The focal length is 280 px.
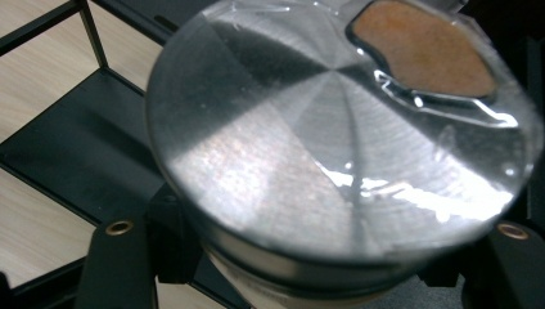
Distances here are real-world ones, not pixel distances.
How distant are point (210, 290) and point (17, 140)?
324 mm

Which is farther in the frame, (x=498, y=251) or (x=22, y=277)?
(x=22, y=277)

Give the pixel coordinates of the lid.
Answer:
[321,143]

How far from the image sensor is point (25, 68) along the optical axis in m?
0.42

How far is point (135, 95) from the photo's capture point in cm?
43.6

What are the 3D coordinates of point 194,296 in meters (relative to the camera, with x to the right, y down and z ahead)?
(-0.100, 0.184, 0.359)

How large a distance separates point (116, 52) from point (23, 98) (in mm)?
146

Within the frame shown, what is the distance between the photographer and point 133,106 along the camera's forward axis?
429 mm

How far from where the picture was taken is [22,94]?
1.310ft

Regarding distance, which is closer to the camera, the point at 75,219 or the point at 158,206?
the point at 158,206

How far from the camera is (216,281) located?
36.5 centimetres

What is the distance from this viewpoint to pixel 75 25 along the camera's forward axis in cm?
46.7

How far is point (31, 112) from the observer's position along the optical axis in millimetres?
391

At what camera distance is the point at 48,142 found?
37.9cm

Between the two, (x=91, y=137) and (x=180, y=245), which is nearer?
(x=180, y=245)

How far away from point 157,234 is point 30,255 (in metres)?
0.39

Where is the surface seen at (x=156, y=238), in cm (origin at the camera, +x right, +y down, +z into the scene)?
(-3.2, 2.3, 7.7)

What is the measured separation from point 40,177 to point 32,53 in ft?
0.68
